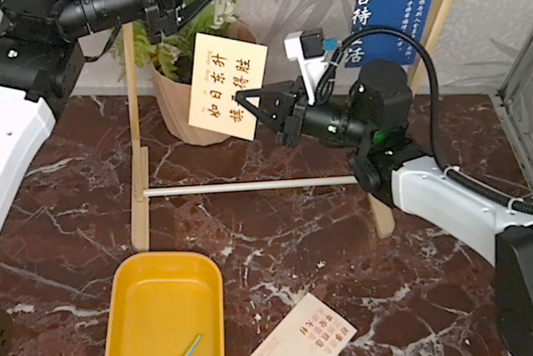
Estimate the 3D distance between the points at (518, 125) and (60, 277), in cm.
95.9
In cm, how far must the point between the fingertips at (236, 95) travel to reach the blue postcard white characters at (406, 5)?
25.2
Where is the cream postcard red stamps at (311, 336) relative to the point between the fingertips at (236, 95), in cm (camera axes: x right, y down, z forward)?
11.8, 35.9, 7.3
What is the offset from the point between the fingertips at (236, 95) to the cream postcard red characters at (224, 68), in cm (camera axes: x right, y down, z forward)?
-1.7, -3.6, -0.9
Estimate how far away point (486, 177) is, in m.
1.10
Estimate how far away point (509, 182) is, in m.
1.08
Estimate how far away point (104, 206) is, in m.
1.06
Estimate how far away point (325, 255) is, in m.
1.00
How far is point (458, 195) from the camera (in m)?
0.61
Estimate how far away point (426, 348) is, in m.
0.89
